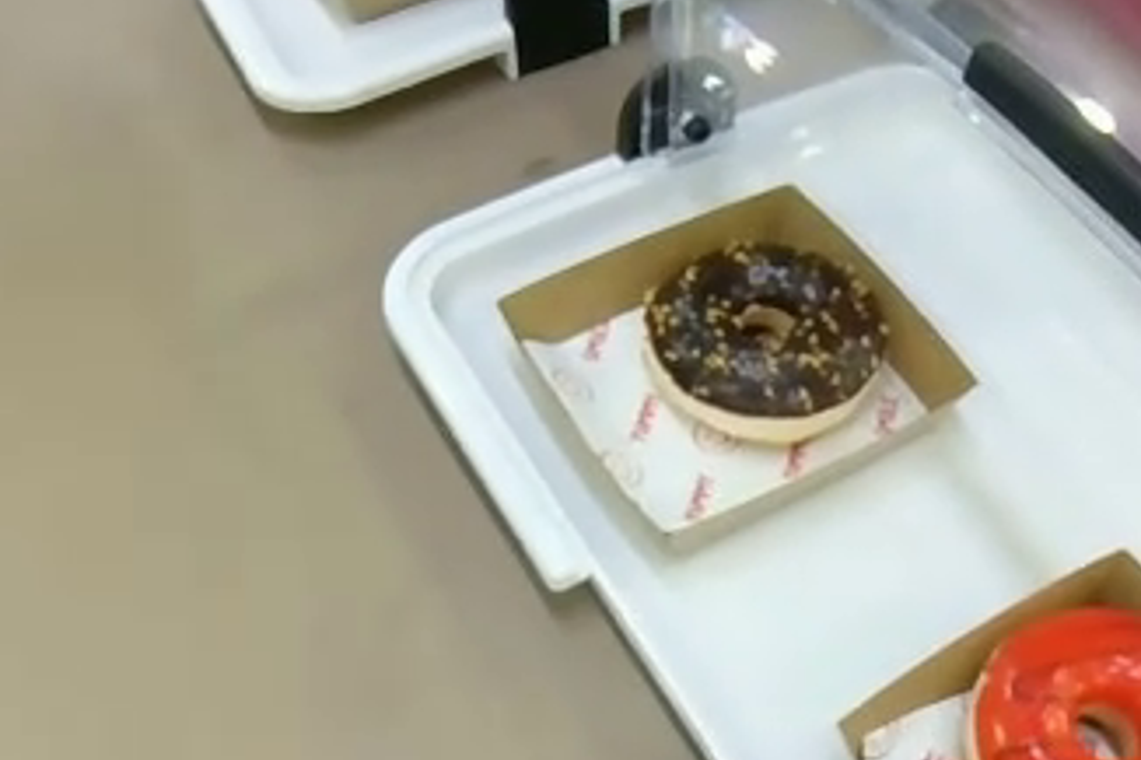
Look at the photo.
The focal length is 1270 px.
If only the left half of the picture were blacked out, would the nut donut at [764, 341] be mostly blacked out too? No.
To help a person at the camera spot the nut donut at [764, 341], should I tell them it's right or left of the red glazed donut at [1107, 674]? Left.
